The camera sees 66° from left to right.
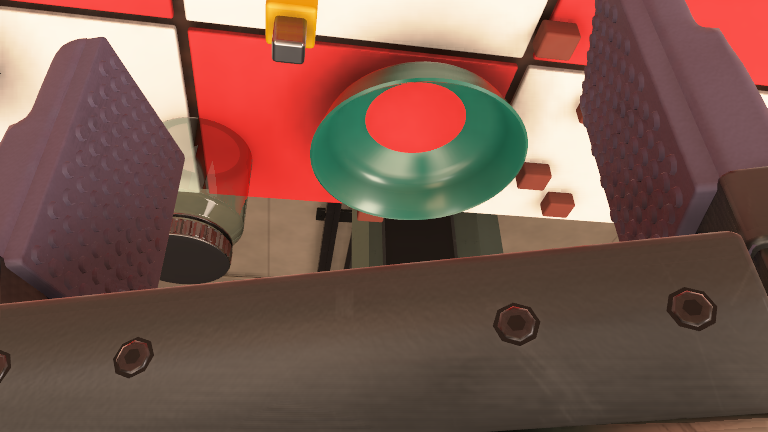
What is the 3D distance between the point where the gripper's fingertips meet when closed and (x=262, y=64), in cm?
33.5

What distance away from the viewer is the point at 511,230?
2.04 meters

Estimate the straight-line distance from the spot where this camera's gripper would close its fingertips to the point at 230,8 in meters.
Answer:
0.31

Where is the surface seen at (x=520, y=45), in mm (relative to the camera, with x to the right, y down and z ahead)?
(99, -124, 433)

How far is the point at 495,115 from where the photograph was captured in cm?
47.8

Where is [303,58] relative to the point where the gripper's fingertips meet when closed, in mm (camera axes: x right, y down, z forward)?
(-29, -37, 127)

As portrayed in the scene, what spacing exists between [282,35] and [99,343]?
0.657ft

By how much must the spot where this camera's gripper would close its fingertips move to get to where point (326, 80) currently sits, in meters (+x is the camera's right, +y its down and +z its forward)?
(-0.039, -0.073, 0.328)

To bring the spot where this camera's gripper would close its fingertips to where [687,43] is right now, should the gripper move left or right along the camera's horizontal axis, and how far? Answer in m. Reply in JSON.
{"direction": "right", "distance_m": 0.051}

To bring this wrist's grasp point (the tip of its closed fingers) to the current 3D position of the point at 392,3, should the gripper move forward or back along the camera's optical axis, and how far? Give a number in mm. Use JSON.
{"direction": "forward", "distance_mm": 273}

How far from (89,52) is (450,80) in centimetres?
31.1

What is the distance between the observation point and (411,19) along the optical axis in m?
0.41

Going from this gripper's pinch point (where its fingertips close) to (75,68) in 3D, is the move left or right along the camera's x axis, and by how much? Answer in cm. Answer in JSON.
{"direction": "left", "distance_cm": 5.3}

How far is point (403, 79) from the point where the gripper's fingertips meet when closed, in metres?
0.28

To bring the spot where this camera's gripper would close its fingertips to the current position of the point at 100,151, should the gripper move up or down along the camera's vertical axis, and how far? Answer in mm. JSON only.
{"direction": "down", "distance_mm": 19}

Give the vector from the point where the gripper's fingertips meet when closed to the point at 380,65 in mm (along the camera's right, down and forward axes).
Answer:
(2, -82, 318)

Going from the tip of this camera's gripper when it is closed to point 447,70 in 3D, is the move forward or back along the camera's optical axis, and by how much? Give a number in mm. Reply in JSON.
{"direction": "forward", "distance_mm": 288}

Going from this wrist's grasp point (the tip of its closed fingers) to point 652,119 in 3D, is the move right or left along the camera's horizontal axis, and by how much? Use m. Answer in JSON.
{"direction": "right", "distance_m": 0.045}

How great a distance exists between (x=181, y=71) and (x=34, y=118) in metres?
0.36

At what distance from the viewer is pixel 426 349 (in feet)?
0.21
